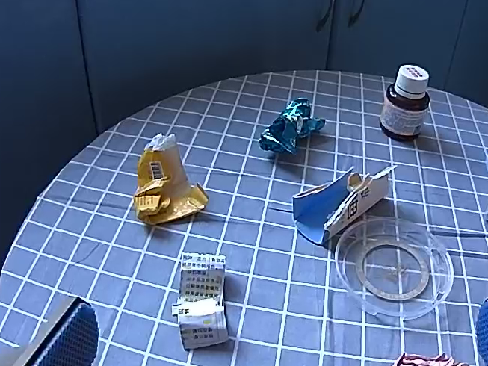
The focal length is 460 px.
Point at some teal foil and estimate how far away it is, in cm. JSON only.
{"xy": [288, 131], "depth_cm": 40.5}
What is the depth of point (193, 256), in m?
0.303
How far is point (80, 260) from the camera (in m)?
0.314
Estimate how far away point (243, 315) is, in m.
0.296
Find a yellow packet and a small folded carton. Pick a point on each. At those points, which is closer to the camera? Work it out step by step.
Yellow packet: pixel (161, 187), depth ≈ 35.8 cm
Small folded carton: pixel (202, 299), depth ≈ 29.6 cm
Comparison: 29.6 < 35.8
Closer to the camera: small folded carton
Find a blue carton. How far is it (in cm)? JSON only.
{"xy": [344, 202], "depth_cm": 34.5}
